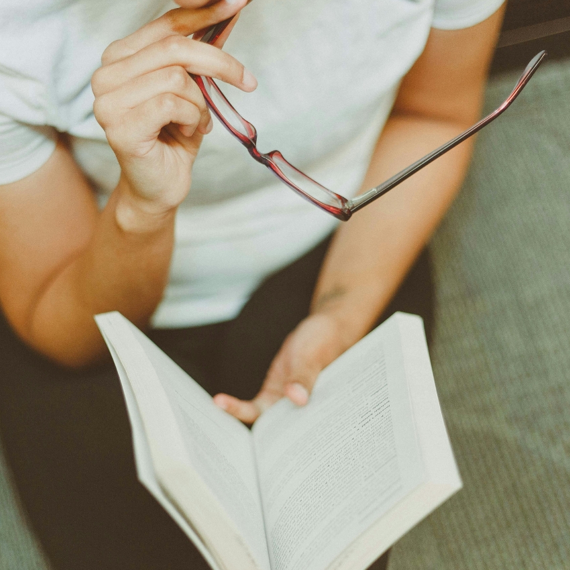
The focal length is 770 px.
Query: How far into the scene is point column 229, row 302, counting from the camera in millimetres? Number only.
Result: 576
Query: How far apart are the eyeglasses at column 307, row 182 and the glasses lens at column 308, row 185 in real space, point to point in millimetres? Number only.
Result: 2
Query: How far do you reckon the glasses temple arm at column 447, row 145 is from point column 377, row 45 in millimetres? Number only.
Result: 107
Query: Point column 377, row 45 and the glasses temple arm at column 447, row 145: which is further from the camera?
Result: point column 377, row 45
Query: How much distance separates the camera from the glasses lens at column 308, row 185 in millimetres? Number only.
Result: 438
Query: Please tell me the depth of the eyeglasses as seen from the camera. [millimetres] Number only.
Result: 437
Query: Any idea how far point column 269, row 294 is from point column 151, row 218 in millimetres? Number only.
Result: 157
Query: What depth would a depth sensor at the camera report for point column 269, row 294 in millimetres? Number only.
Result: 572
